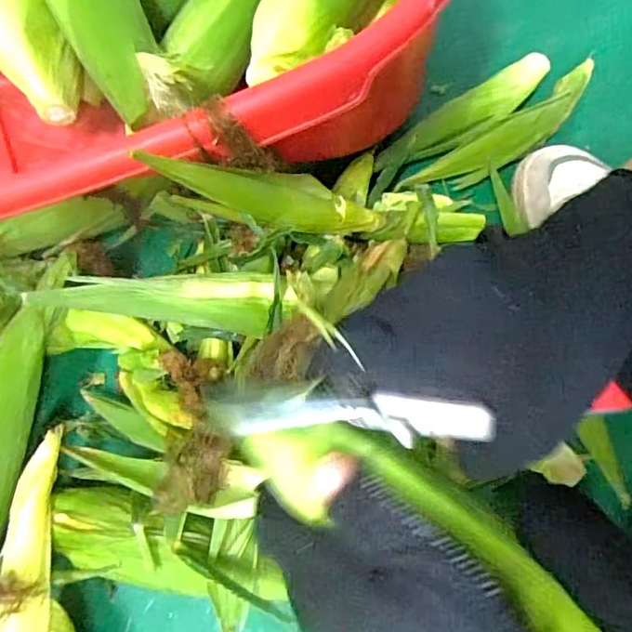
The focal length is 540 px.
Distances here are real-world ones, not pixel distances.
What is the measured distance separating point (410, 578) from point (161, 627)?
1.157ft

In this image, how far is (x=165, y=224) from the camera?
535 mm

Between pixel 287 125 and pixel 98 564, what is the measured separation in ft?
1.14

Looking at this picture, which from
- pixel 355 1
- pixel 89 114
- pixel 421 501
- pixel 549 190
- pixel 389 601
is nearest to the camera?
pixel 389 601

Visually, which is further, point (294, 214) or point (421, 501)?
point (294, 214)

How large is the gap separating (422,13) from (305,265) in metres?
0.20

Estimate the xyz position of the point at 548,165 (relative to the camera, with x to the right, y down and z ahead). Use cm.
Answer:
(20.9, -13.5, 48.1)

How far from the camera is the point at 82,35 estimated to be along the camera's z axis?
1.135ft

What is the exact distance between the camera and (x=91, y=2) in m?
0.35

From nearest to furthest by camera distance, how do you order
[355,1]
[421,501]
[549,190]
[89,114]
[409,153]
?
[421,501]
[355,1]
[89,114]
[549,190]
[409,153]

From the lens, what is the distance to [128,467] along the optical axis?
43.3cm

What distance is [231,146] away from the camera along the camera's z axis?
13.39 inches

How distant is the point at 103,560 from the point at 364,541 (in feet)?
0.96

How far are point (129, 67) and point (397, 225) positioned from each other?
0.25 metres

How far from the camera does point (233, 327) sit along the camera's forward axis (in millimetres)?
400

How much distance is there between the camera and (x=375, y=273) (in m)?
0.39

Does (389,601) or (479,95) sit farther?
(479,95)

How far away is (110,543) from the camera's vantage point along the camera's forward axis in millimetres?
402

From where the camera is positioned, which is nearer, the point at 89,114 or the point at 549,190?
the point at 89,114

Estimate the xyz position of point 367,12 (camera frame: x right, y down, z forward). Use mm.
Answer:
(37, -218, 385)

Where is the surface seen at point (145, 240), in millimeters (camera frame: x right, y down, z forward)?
(-169, -75, 530)

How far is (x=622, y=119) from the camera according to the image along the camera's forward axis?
581mm

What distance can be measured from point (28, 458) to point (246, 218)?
261mm
